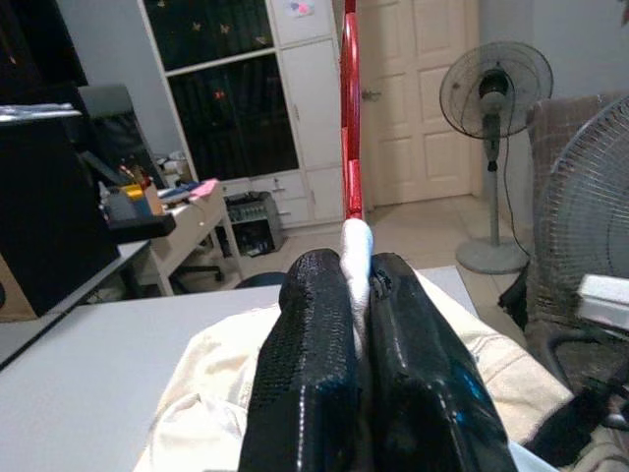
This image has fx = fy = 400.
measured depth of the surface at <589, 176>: 0.638 m.
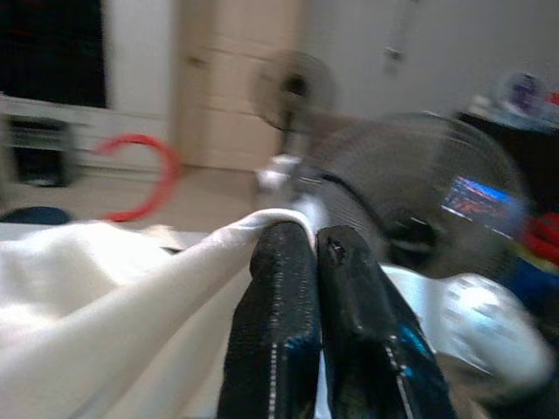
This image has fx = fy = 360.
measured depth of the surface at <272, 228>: 0.087 m.
